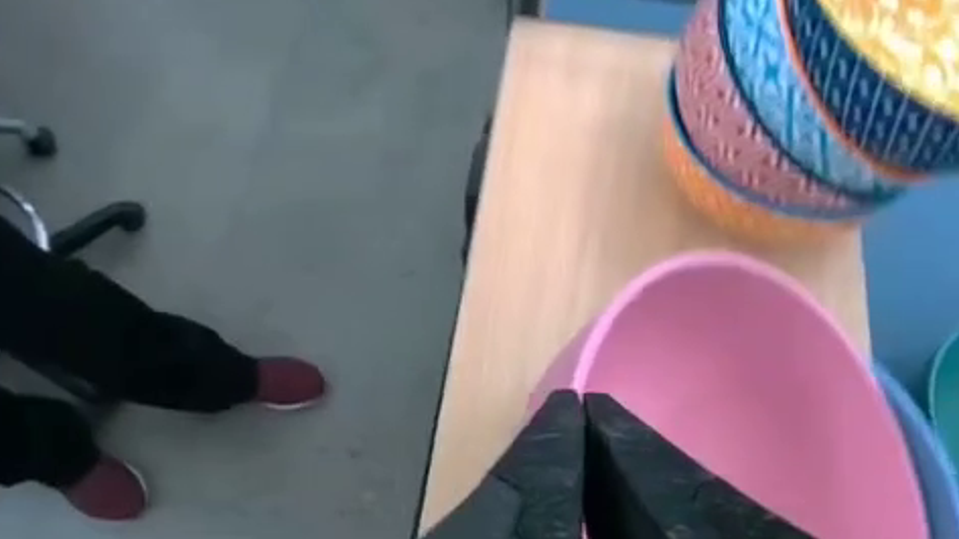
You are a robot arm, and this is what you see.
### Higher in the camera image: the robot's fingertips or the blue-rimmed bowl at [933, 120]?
the blue-rimmed bowl at [933, 120]

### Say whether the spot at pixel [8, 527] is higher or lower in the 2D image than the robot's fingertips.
lower

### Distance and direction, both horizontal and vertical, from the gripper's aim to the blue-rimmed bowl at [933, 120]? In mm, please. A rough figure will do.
117 right, then 39 up

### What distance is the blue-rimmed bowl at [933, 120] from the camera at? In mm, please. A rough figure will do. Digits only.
201

